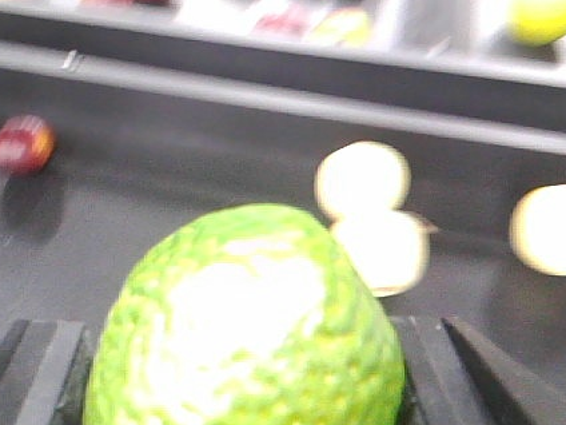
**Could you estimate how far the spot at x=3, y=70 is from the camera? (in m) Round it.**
0.79 metres

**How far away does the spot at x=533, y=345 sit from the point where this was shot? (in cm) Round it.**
62 centimetres

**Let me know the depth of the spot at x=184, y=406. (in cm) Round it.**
10 centimetres

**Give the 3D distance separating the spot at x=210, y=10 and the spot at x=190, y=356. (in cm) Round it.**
98 centimetres

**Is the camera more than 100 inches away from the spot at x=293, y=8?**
no

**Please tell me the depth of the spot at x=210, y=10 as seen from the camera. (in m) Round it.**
1.02 metres

